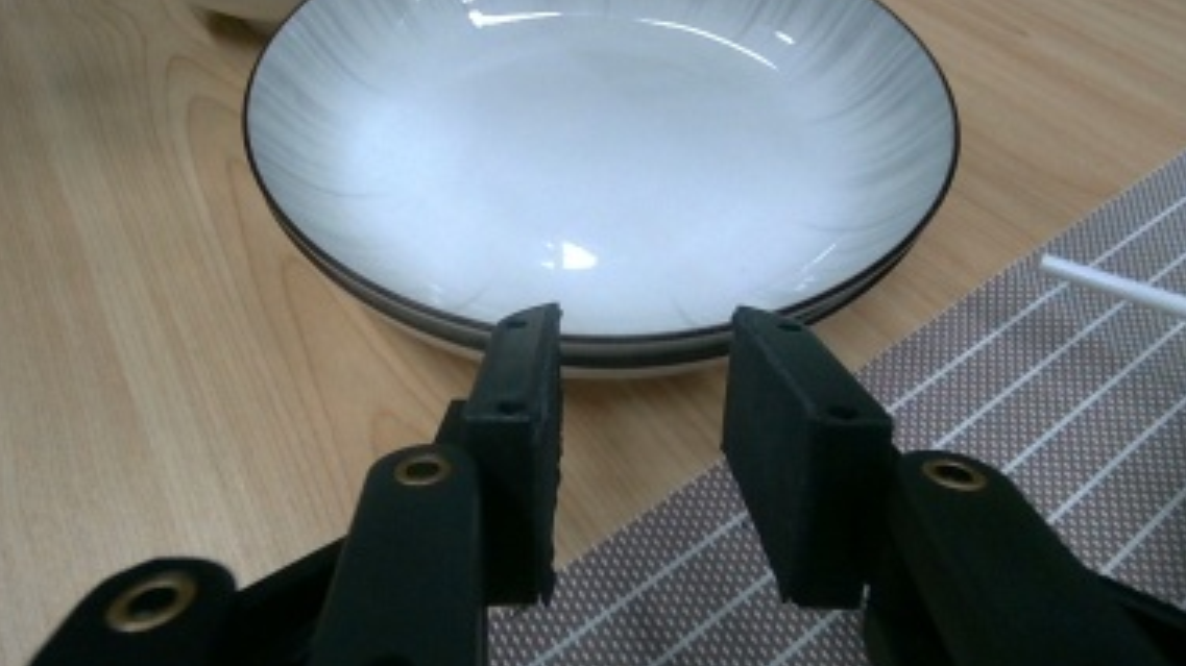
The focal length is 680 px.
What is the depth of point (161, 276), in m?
0.183
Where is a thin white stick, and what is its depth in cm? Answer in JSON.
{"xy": [1134, 292], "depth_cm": 13.9}
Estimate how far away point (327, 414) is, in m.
0.159
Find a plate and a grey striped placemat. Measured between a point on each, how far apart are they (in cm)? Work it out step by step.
Plate: at (636, 139), depth ≈ 20.1 cm
Grey striped placemat: at (1056, 383), depth ≈ 16.8 cm
Gap across the image ≈ 12.3 cm
Depth gap = 20.1 - 16.8 = 3.3 cm
Total distance = √(gap across the image² + depth gap²) = √(12.3² + 3.3²) = 12.7 cm
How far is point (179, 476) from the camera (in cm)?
14.9
